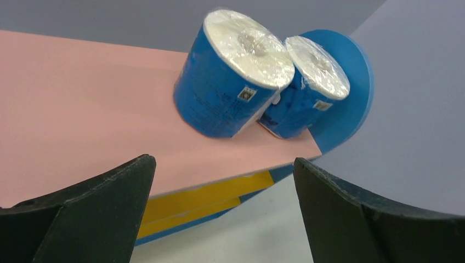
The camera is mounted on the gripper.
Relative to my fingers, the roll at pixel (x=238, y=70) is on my right.
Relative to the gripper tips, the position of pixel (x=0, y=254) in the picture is lower.
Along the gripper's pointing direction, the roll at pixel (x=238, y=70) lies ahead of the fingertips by 98 mm.
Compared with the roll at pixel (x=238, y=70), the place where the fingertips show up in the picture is lower.
